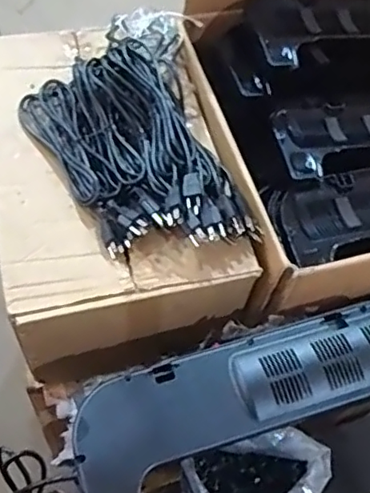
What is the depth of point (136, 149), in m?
0.790
